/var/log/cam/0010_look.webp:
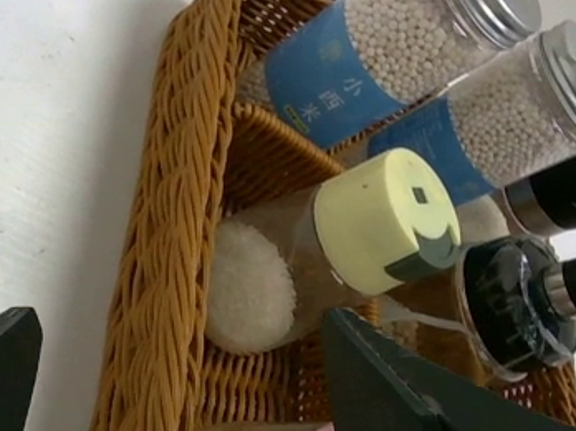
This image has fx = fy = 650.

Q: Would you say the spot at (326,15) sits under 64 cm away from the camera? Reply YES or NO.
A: YES
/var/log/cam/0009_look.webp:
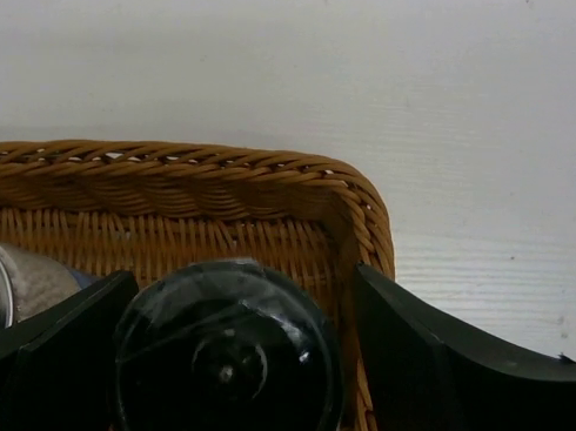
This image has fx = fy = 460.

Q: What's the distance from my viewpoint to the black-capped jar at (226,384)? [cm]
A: about 10.5 cm
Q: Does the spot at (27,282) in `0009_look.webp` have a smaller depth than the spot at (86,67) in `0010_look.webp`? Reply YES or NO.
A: YES
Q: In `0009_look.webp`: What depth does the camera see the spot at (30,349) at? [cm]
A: about 8.0 cm
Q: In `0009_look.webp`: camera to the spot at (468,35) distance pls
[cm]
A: about 30.9 cm
